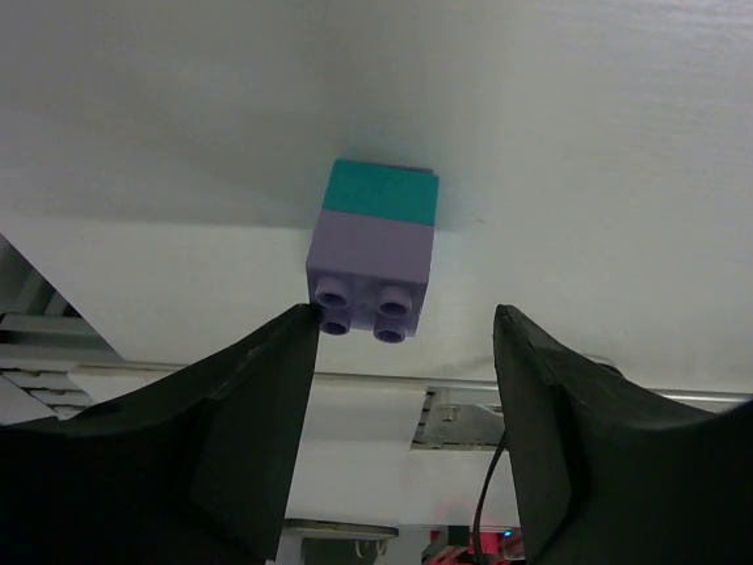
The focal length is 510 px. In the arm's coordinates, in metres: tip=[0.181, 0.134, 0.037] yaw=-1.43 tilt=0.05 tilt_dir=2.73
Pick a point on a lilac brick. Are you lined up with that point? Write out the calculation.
Lilac brick: pixel (369, 264)
Where the gripper would land: (403, 313)
Error right in the image ~ -0.008 m
Error up in the image ~ 0.023 m
Image right, in the arm's axes = (cos(yaw), sin(yaw)) = (cos(-1.43), sin(-1.43)) = (0.140, -0.990)
Image up, in the arm's axes = (-sin(yaw), cos(yaw)) = (0.990, 0.140)
Move = error right * image right + error up * image up = -0.008 * (0.140, -0.990) + 0.023 * (0.990, 0.140) = (0.022, 0.011) m
Goal = tip + move = (0.181, 0.134) + (0.022, 0.011) = (0.203, 0.145) m
Length of the move = sqrt(0.022**2 + 0.011**2) = 0.025 m
Lined up (within 0.02 m)? 0.025 >= 0.02, so no
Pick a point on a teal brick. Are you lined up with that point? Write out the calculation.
Teal brick: pixel (388, 192)
Where the gripper would land: (403, 313)
Error right in the image ~ -0.005 m
Error up in the image ~ 0.023 m
Image right, in the arm's axes = (cos(yaw), sin(yaw)) = (cos(-1.43), sin(-1.43)) = (0.140, -0.990)
Image up, in the arm's axes = (-sin(yaw), cos(yaw)) = (0.990, 0.140)
Move = error right * image right + error up * image up = -0.005 * (0.140, -0.990) + 0.023 * (0.990, 0.140) = (0.022, 0.008) m
Goal = tip + move = (0.181, 0.134) + (0.022, 0.008) = (0.203, 0.142) m
Length of the move = sqrt(0.022**2 + 0.008**2) = 0.023 m
Lined up (within 0.02 m)? 0.023 >= 0.02, so no
